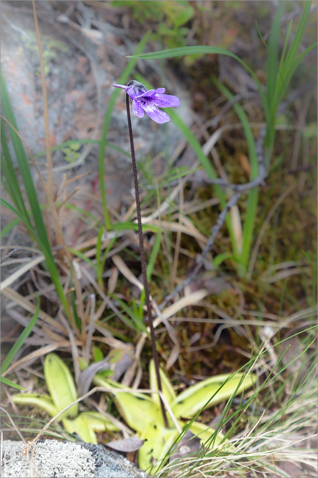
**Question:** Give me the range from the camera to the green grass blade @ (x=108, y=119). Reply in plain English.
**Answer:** I'd say 6.1 in.

